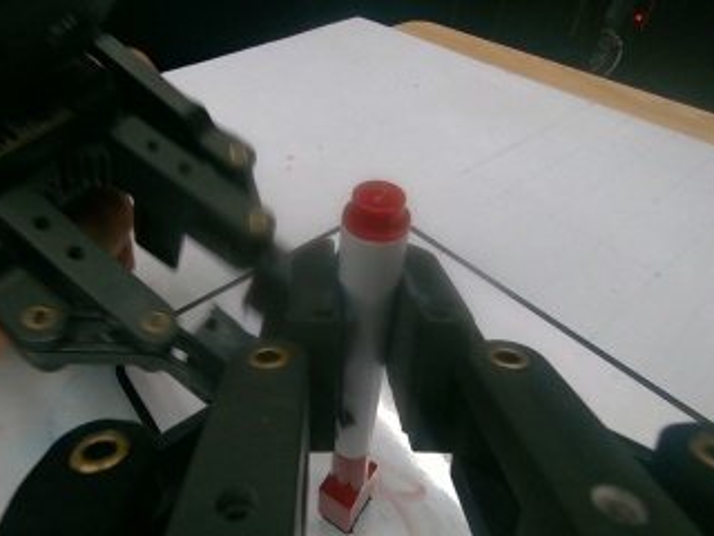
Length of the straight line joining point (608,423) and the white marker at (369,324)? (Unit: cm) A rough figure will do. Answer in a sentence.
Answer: The distance from point (608,423) to the white marker at (369,324) is 14 cm.
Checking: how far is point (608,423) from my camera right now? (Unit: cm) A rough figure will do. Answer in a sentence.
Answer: Point (608,423) is at a depth of 18 cm.
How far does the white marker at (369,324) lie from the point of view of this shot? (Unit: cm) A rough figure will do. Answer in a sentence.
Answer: The white marker at (369,324) sits 9 cm from the camera.
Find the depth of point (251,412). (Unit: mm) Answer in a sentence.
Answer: From where the picture was taken, point (251,412) is about 60 mm away.
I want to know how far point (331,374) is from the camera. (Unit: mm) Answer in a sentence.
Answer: The depth of point (331,374) is 79 mm.
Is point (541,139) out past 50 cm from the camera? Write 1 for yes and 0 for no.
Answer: 0
